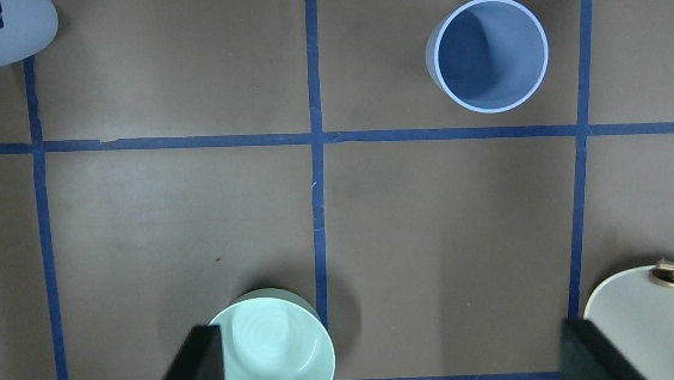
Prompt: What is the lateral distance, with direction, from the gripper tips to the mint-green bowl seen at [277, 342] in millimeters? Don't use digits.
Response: left: seventy-eight millimetres

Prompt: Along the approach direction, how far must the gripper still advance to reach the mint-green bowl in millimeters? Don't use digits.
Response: three hundred forty millimetres

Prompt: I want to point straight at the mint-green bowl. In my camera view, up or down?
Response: down

